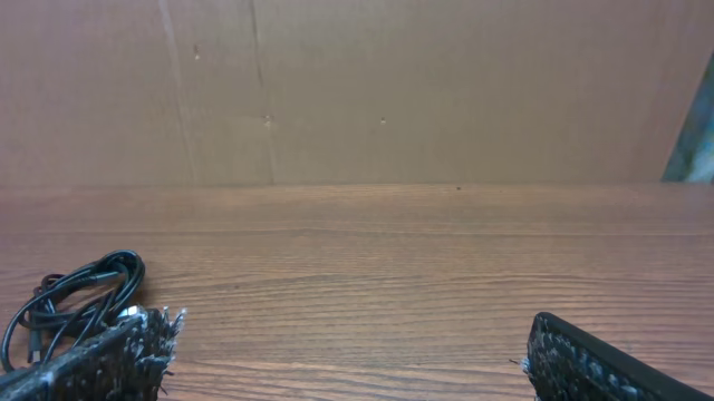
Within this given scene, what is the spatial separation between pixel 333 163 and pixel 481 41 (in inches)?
11.75

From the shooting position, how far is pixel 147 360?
0.084 m

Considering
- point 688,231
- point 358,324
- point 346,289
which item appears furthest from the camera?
point 688,231

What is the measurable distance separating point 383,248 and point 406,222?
74mm

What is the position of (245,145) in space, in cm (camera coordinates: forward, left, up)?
(62.3, 18.6, 9.2)

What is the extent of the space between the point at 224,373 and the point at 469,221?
0.360m

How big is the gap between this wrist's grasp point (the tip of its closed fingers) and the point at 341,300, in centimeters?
28.7

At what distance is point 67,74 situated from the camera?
58.9 cm

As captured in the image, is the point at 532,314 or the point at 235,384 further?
the point at 532,314

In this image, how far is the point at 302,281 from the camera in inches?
15.90

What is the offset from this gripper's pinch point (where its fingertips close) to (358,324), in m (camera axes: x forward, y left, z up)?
(0.247, -0.005, -0.084)

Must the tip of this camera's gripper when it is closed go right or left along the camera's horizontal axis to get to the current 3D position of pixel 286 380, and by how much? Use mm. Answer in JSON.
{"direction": "left", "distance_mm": 54}

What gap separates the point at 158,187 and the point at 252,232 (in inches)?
10.70

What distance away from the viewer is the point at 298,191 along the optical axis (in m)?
0.619

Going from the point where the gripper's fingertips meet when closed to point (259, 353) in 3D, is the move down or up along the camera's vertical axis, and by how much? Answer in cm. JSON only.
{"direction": "down", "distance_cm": 10.1}

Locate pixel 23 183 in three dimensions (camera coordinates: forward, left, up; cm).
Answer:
(67.8, 62.4, 2.9)

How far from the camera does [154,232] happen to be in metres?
0.511

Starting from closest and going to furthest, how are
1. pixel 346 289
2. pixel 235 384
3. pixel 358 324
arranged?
pixel 235 384 → pixel 358 324 → pixel 346 289

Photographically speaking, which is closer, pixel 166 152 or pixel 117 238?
pixel 117 238

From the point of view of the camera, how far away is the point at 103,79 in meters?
0.591

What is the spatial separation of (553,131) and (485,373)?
1.458 feet

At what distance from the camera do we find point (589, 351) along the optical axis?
74 millimetres

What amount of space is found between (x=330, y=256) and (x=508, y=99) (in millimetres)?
375

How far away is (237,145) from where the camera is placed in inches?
24.58

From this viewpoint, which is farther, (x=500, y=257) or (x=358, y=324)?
(x=500, y=257)

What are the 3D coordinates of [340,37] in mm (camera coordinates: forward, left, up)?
(545, 20, 244)

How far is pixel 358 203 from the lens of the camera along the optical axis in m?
0.571
